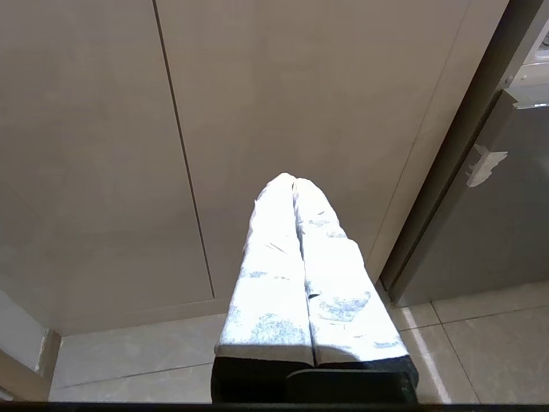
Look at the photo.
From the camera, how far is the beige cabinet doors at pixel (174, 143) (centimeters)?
I'd say 66.1 centimeters.

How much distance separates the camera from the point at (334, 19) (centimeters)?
Approximately 55.3 centimeters.

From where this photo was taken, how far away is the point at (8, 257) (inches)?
It's 31.5 inches away.

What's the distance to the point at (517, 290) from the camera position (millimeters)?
Around 1329 millimeters.

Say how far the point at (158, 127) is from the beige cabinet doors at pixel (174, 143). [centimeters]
roughly 4.4 centimeters

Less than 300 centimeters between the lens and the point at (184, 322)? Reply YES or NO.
YES

